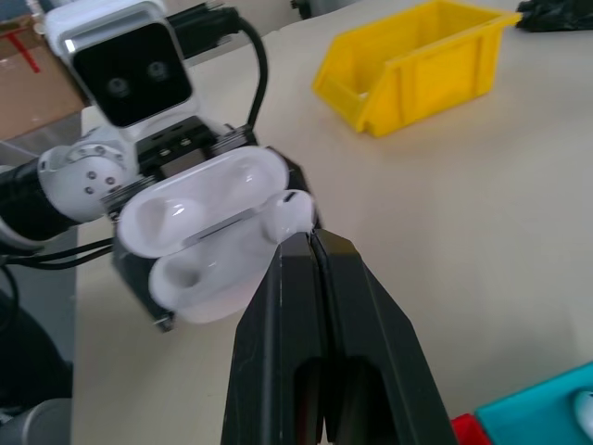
What is the distance between the camera and pixel (158, 282)? No need to be exact. Write numbers in words.
One hundred twenty-three millimetres.
I'd like the distance from the camera to pixel (277, 226). No need to be exact. Write numbers in words.
One hundred twenty-two millimetres.
What's the depth to pixel (244, 129)? No need to be exact. Write numbers in words.
One hundred eighty-six millimetres.
Please tell me the depth of pixel (195, 16) as seen from the camera. No need to be exact. Write numbers in words.
One hundred seventy-seven millimetres.
What is the distance between the camera and pixel (182, 76)? No need to be exact. Write numbers in words.
One hundred seventy-two millimetres.
Is the camera closer to pixel (219, 171) than to pixel (471, 42)?
Yes.
How far does pixel (471, 42) sit from pixel (158, 282)? No need to be exact. Write numbers in words.
Three hundred seventy-one millimetres.
